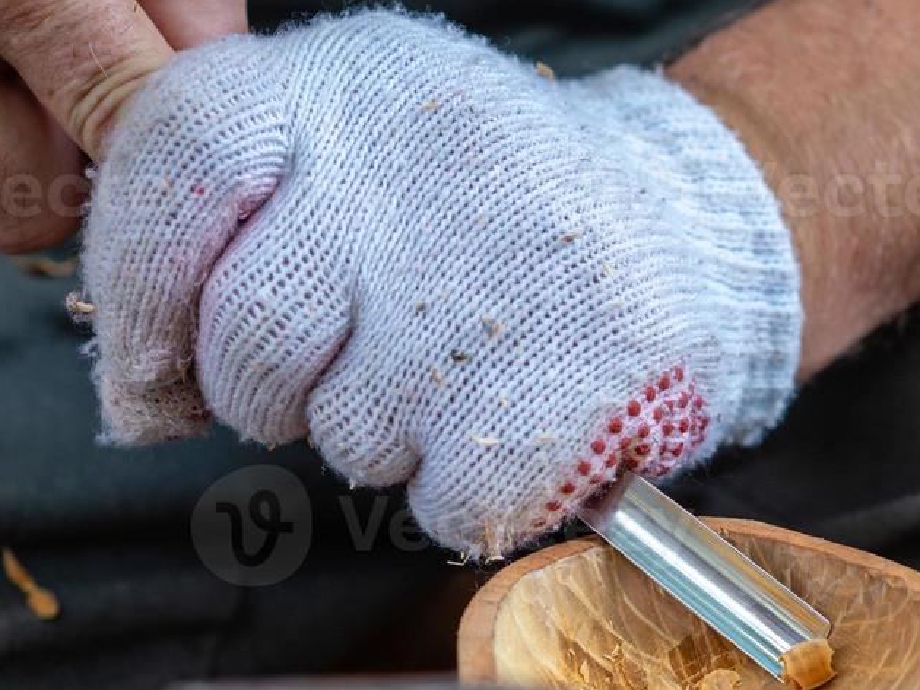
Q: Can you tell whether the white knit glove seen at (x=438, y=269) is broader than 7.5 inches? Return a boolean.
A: False
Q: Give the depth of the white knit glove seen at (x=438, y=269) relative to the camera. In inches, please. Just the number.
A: 20.3
